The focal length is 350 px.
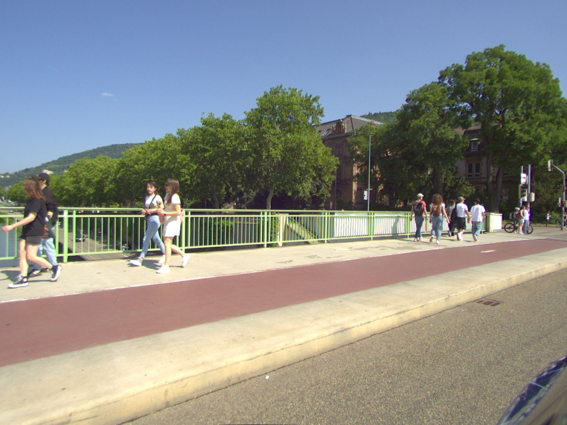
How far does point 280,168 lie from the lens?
148 ft

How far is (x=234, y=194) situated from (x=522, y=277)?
65.8 m

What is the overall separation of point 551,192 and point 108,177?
71.3 metres

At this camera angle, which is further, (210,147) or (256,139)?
(210,147)

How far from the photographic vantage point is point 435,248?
11.1m

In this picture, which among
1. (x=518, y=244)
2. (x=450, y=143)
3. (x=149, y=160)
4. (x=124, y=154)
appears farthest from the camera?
(x=124, y=154)

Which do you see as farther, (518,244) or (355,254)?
(518,244)

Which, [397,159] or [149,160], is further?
[149,160]

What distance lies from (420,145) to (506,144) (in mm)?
8923

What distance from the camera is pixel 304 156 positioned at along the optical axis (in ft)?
135

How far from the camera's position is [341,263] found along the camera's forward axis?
25.8ft

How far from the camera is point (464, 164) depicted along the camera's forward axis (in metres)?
59.8

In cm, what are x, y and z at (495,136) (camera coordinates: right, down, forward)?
(2581, -898, 4501)

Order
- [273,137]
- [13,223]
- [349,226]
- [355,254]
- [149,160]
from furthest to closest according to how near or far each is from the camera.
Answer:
[149,160], [273,137], [349,226], [355,254], [13,223]

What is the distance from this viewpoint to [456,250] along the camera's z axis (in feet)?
36.2

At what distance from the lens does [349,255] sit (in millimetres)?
9118

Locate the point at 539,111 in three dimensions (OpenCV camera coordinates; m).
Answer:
(26.05, -9.91, 37.89)

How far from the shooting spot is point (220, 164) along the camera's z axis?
4362cm

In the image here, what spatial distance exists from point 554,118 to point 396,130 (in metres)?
16.2

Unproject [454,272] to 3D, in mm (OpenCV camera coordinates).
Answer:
(3462, 1166, 7486)

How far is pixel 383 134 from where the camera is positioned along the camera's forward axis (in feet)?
170

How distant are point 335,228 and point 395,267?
4.31m

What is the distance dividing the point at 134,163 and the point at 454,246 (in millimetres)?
56744
